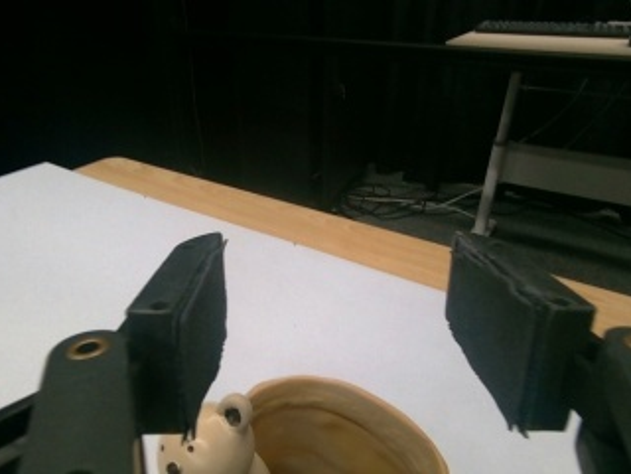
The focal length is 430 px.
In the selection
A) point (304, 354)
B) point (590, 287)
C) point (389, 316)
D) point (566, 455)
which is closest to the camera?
point (566, 455)

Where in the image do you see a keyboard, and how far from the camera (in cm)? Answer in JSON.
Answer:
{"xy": [562, 28], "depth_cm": 118.6}

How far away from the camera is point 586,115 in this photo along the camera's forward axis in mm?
1539

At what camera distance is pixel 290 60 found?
1.371m

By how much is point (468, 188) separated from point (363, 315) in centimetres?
188.1

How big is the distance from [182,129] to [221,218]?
1085mm

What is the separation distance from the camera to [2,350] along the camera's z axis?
272 millimetres

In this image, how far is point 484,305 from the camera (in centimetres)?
8.5

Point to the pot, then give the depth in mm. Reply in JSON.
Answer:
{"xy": [336, 431], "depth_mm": 170}

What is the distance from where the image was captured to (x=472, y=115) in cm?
187.1

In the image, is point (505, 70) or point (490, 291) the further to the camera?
point (505, 70)

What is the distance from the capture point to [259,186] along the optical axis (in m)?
1.659

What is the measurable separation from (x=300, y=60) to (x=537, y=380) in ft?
4.678

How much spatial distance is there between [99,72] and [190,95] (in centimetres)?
33.5

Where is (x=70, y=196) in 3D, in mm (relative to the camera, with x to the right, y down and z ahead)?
(-276, -46, 470)

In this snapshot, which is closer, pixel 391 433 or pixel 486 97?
pixel 391 433

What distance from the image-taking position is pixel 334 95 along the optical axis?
4.957 feet

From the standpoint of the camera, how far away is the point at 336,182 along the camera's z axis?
5.915 feet

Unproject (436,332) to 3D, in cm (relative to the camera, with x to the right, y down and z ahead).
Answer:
(8.3, 6.5, 29.6)
